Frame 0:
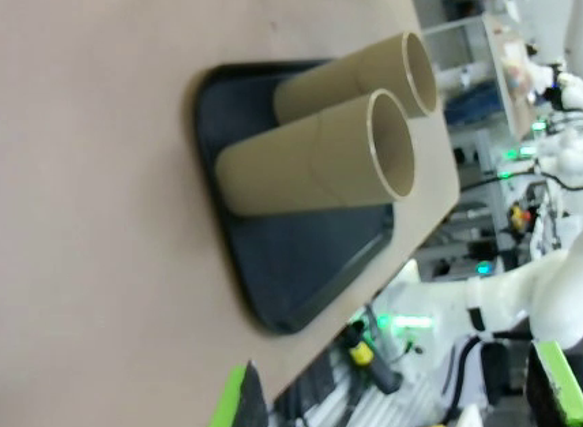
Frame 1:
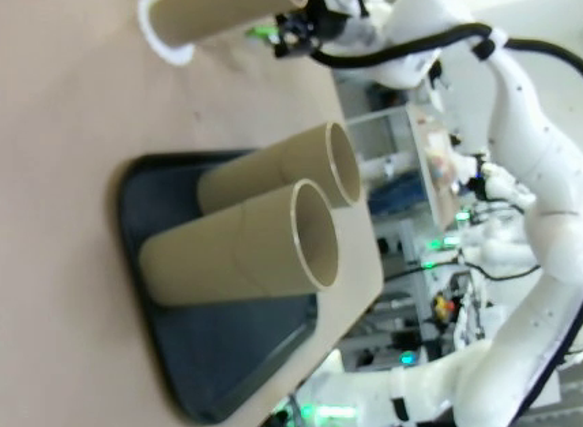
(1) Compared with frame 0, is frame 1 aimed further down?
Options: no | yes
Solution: no
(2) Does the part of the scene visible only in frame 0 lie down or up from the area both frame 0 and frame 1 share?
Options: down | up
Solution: down
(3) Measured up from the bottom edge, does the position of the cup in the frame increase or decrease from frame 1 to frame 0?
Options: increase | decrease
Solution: increase
